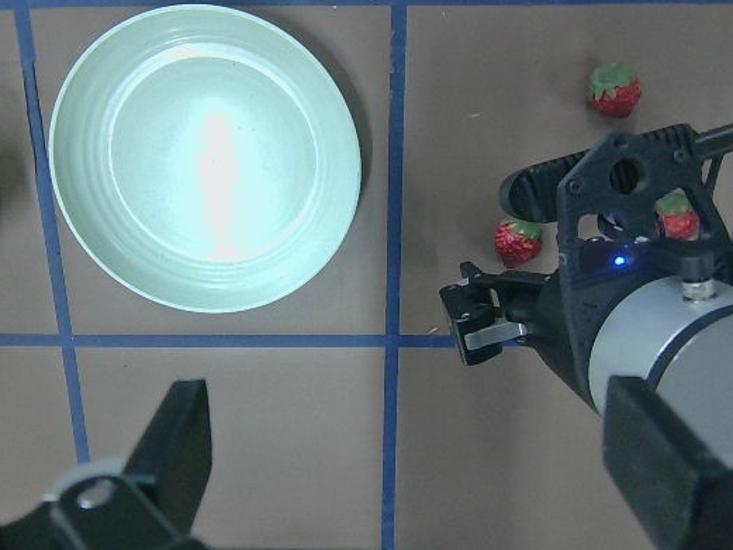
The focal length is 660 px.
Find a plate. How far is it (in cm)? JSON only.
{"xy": [201, 144], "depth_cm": 43.2}
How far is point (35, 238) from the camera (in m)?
0.46
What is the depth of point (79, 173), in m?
0.43
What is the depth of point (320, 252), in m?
0.44
